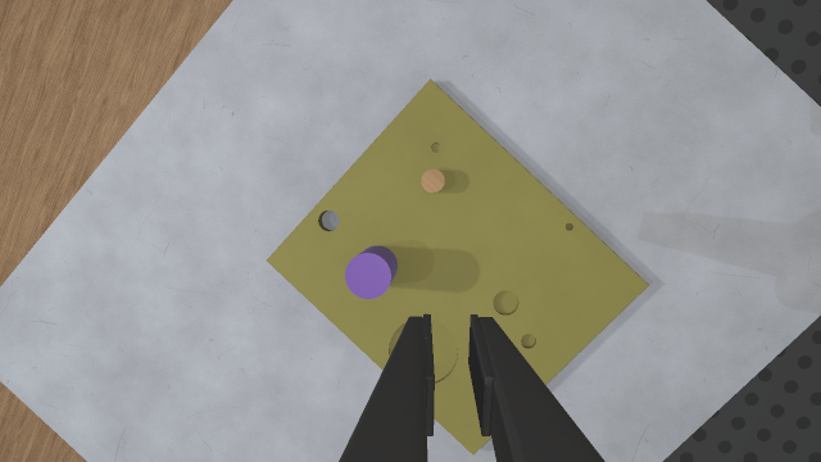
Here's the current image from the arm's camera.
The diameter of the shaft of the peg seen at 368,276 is 1 in.
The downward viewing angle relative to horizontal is 84 deg.
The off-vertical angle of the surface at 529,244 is 90 deg.
